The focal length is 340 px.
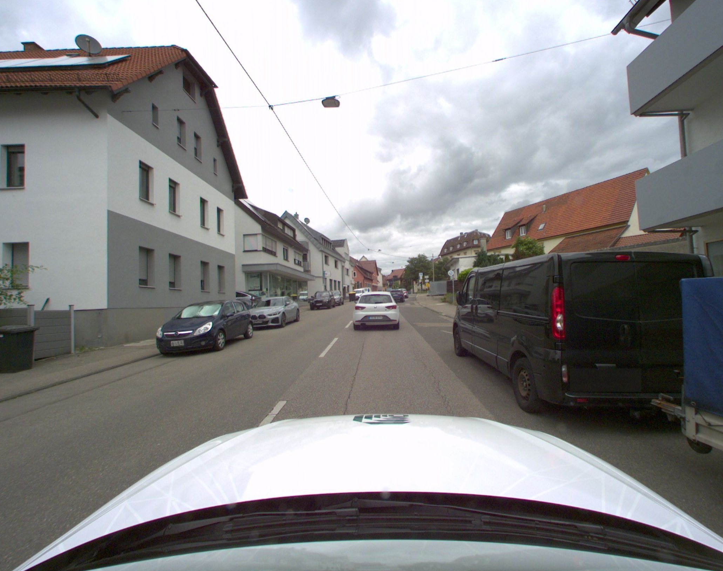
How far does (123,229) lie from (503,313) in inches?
507

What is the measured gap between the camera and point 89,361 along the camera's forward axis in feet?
30.1

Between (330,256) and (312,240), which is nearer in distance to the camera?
(312,240)

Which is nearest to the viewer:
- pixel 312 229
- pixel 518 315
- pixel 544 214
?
pixel 518 315

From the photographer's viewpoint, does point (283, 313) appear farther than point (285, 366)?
Yes

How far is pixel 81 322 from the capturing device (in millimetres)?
11377

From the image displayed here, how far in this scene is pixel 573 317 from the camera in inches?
138

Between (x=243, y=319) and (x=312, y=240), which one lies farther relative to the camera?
(x=312, y=240)

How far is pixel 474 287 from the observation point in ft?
20.8

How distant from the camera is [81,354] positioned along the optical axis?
403 inches

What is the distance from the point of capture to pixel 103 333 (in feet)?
37.2

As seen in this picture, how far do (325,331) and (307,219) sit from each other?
43.7 m

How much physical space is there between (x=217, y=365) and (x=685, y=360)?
781 cm

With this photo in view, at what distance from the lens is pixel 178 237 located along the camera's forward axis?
50.8ft

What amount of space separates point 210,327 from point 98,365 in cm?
261

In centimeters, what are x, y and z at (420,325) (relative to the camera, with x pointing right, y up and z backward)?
(249, -164, -1404)

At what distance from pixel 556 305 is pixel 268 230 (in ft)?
90.4

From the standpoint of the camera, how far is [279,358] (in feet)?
26.1

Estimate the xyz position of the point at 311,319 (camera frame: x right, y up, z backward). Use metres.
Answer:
(-2.76, -1.92, -19.32)

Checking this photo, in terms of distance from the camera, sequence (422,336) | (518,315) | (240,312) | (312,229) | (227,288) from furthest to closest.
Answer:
(312,229)
(227,288)
(240,312)
(422,336)
(518,315)

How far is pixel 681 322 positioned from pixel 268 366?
258 inches

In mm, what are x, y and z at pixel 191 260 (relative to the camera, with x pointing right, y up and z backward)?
(-7988, 1163, -16455)

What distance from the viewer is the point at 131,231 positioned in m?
12.6
